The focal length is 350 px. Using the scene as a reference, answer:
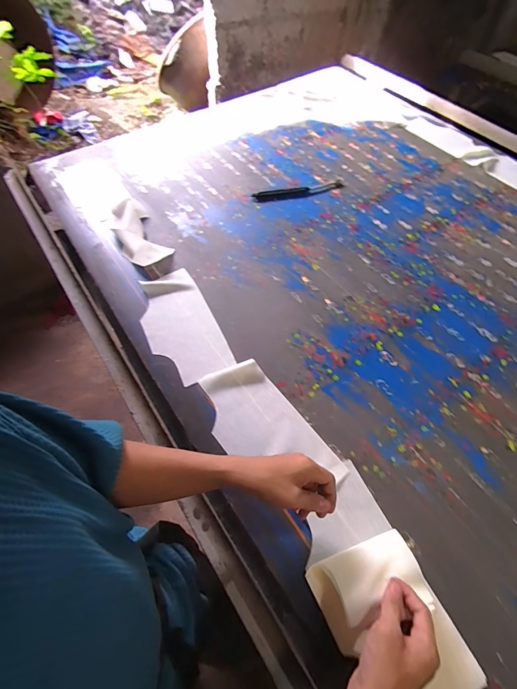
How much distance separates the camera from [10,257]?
157.2 cm

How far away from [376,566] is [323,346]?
0.360m

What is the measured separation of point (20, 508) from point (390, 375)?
0.571m

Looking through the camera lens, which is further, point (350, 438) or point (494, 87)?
point (494, 87)

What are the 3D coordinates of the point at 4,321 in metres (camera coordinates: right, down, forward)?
(-1.280, -0.116, 1.741)

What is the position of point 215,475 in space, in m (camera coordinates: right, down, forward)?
(-0.052, 0.162, 0.426)

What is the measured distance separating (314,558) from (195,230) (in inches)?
28.08

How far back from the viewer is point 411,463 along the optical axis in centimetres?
54.7

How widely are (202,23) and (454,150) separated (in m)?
1.205

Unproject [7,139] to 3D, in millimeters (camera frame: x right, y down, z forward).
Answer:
(-1087, -887, 1497)

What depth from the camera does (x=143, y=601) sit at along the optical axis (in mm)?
365

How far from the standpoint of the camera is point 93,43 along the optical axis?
208.0 cm

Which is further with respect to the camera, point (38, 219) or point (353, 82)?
point (353, 82)

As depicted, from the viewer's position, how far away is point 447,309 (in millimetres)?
718

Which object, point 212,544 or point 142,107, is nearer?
point 212,544

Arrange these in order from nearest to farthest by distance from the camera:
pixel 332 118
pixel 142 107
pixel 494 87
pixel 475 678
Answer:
pixel 475 678, pixel 332 118, pixel 494 87, pixel 142 107

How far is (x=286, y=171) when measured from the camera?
98.6 centimetres

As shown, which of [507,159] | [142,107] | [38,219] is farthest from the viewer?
[142,107]

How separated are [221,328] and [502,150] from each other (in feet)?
3.449

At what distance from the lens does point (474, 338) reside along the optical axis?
0.683 meters

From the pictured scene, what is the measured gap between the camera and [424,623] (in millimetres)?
378

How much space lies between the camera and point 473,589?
459mm

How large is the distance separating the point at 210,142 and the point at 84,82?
1.235 metres
